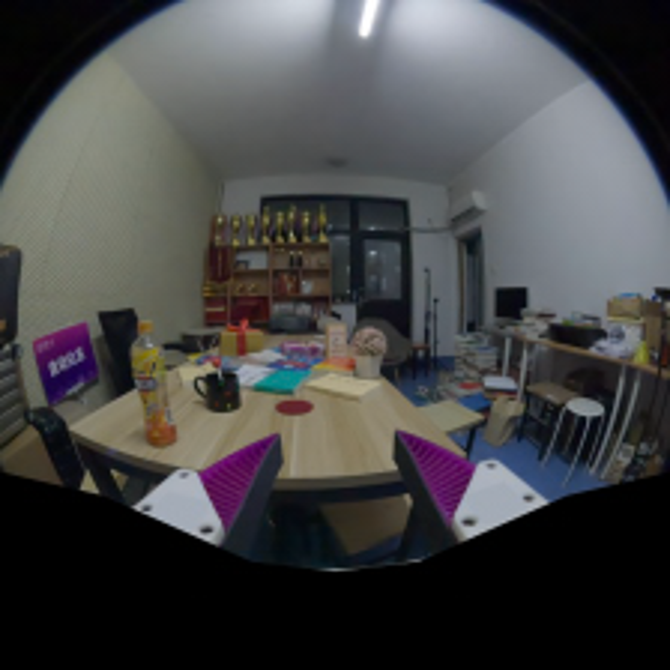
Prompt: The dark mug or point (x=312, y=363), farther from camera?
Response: point (x=312, y=363)

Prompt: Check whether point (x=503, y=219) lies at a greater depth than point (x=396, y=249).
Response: no

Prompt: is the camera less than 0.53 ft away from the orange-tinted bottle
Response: no

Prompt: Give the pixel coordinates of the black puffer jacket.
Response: no black puffer jacket in view

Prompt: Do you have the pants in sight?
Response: no

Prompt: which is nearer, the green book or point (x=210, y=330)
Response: green book

